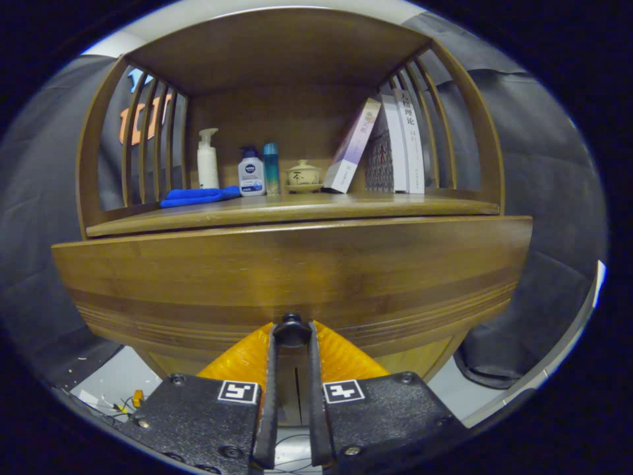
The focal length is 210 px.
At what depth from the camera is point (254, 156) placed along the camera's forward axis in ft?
1.457

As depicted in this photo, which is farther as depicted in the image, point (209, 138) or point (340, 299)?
point (209, 138)

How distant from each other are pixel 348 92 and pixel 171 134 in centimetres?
47.3

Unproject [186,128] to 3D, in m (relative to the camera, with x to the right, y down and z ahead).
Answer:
(-0.328, -0.331, 0.404)

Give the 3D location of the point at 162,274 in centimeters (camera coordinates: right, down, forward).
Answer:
(-11.1, 3.1, 12.3)

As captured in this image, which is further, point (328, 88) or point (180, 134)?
point (328, 88)

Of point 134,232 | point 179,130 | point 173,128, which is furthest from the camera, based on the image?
point 179,130

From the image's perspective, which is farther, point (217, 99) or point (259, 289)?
point (217, 99)

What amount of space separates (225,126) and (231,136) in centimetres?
3.8

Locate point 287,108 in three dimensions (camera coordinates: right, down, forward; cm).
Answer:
(-6.3, -37.9, 44.2)

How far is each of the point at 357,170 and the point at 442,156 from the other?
244mm

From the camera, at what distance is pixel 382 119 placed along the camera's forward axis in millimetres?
347

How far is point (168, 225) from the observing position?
0.405 feet

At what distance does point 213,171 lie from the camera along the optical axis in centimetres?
40.6

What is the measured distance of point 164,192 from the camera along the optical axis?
0.354 metres

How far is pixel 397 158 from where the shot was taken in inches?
13.94

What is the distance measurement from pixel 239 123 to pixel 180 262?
485mm

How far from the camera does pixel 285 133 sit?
0.464 meters

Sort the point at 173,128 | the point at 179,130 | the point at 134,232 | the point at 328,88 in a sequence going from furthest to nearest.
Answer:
the point at 328,88, the point at 179,130, the point at 173,128, the point at 134,232

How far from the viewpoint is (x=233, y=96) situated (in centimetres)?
40.7

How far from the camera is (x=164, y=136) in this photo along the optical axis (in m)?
0.330

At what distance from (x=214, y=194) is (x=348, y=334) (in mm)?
352

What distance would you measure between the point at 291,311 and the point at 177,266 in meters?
0.089
